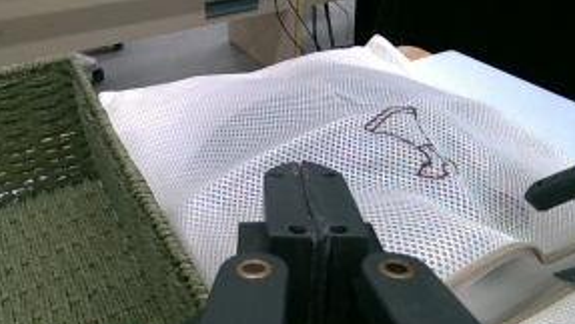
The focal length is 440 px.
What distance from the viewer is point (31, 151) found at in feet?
1.15

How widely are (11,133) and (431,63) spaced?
20.59 inches

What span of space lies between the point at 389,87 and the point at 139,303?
0.886 feet

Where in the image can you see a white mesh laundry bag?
[281, 125]

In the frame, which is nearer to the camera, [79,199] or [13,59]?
[79,199]

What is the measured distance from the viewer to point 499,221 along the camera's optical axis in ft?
1.04

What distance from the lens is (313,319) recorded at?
8.4cm

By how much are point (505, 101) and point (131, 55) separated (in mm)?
1819

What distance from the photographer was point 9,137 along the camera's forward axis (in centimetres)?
33.4

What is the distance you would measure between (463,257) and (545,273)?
114mm

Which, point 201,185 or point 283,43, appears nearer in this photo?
point 201,185

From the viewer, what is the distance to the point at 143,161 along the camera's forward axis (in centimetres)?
41.4

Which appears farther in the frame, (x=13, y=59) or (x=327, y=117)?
(x=13, y=59)

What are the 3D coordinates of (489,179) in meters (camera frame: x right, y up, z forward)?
(0.148, -0.013, 0.331)

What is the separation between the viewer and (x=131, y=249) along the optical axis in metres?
0.32

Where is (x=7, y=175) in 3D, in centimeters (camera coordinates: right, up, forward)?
(-23.6, -1.1, 34.6)

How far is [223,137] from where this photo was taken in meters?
0.38

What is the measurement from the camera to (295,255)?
0.08 m
